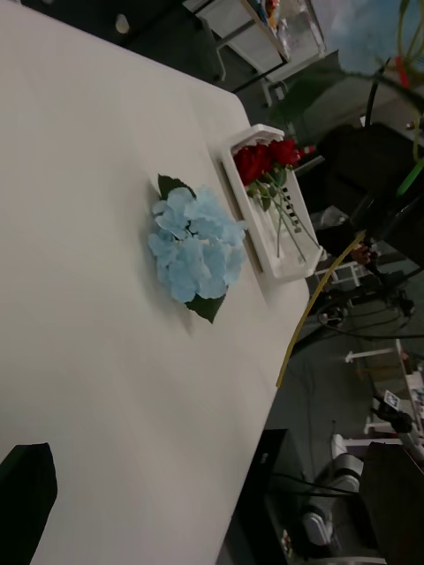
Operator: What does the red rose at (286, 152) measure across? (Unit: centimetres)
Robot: 7 centimetres
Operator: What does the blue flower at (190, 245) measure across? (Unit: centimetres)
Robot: 14 centimetres
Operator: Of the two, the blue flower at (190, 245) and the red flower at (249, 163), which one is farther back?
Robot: The red flower
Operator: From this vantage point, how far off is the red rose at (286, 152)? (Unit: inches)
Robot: 34 inches
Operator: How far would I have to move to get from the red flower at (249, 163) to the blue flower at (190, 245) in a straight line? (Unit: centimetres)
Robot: 41 centimetres
